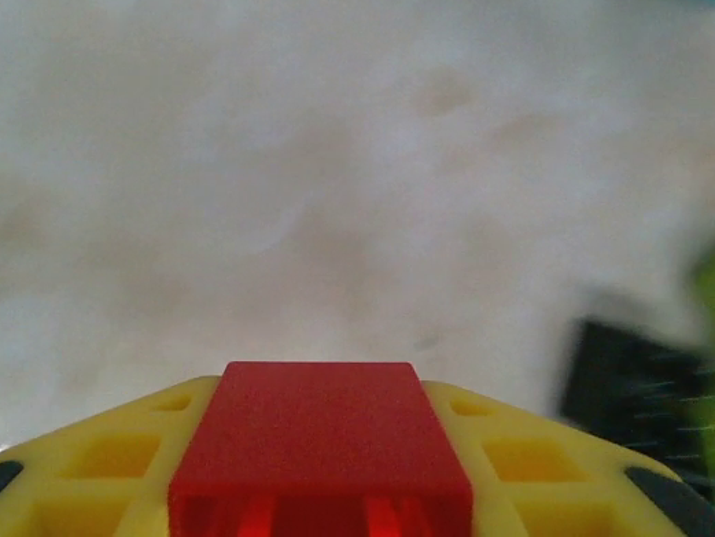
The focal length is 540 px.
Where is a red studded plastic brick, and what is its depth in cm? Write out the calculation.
Position in the image: (305, 448)
Endpoints: (188, 449), (452, 449)
Apparent size = 452 - 188 = 264 px
Real size ~ 3.1 cm
Depth = focal length * real size / apparent size = 540 * 3.1 / 264 = 6.3 cm
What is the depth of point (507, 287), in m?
0.15
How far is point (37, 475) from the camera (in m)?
0.06
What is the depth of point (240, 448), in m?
0.06
